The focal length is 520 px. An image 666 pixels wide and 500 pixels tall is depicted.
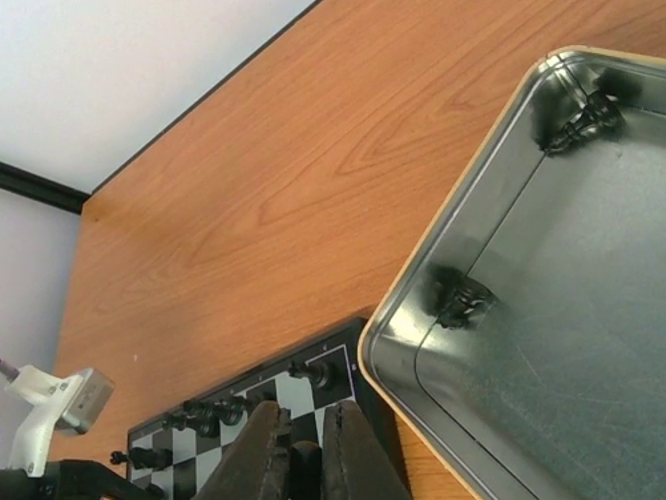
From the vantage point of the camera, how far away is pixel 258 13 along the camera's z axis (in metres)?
0.549

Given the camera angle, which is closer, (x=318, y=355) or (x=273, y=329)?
(x=318, y=355)

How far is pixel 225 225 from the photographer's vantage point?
19.30 inches

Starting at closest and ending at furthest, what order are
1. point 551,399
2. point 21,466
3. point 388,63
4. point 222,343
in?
point 551,399, point 21,466, point 388,63, point 222,343

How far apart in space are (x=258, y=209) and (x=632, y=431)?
325 mm

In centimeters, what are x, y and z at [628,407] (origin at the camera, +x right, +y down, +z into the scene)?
(12.7, 6.8, 22.9)

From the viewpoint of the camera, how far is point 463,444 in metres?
0.250

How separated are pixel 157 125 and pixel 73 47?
154mm

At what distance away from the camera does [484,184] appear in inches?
10.42

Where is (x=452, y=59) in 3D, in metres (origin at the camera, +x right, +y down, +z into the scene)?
(0.082, -0.131, 0.360)

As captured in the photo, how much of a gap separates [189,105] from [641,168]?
1.813 ft

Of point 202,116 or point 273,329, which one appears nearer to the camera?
point 273,329

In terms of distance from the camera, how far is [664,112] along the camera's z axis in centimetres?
24.8

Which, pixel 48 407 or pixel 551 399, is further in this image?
pixel 48 407

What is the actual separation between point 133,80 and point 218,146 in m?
0.171

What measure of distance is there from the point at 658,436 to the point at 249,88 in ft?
1.508

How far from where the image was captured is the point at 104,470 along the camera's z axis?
346 mm

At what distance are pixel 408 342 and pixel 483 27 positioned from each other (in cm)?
21.6

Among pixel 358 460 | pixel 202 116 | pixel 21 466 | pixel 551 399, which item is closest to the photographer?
pixel 358 460

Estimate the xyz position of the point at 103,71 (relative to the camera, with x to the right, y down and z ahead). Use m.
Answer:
(-0.274, -0.213, 0.600)

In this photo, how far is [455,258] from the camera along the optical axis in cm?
28.2

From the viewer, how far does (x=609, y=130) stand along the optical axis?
26.8 centimetres

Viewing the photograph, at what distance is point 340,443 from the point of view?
7.3 cm
